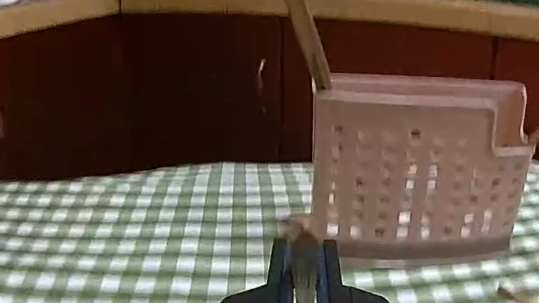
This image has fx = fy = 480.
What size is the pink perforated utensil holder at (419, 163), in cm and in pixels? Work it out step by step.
Real size ≈ 15.8 cm
Opposite edges: (419, 262), (425, 78)
Apparent size = √((425 - 419)² + (262 - 78)²) = 184 px
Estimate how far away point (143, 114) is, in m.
0.97
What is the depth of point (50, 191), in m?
0.48
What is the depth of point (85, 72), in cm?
83.9
